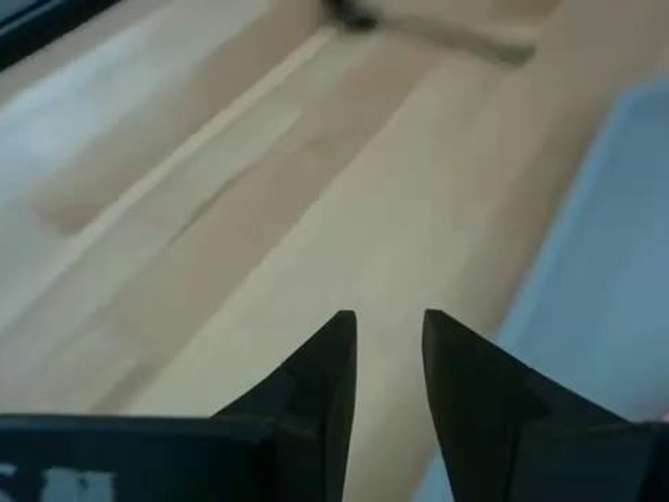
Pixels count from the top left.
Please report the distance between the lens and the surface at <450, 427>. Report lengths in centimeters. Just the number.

8.3

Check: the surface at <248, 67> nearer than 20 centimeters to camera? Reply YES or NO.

NO

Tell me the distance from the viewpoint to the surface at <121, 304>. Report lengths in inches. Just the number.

9.7

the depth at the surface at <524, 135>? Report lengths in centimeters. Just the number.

31.6

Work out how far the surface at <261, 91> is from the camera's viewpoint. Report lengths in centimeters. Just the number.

32.5

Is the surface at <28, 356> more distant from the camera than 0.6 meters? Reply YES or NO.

NO

